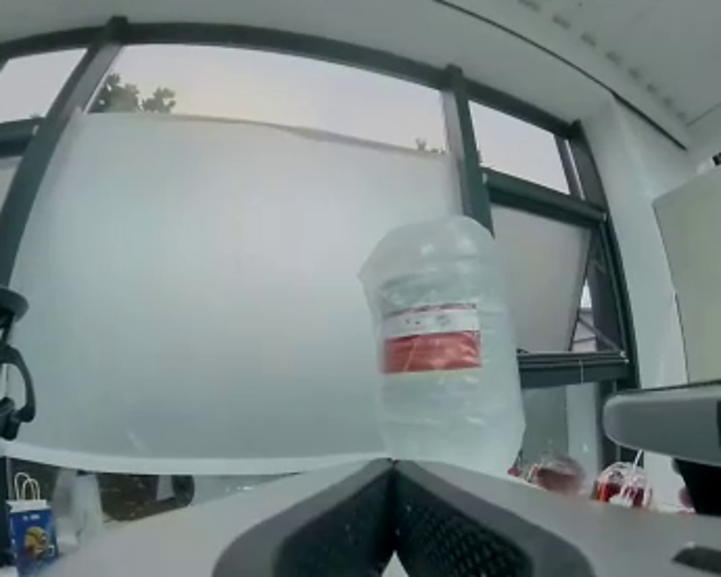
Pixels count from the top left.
- the spot at pixel (661, 412) observed depth: 86 millimeters
- the red label at pixel (442, 341) observed depth: 466 millimeters
- the spot at pixel (582, 42) observed depth: 1423 millimeters
- the spot at pixel (247, 178) observed depth: 1114 millimeters
- the spot at pixel (389, 42) observed depth: 1403 millimeters
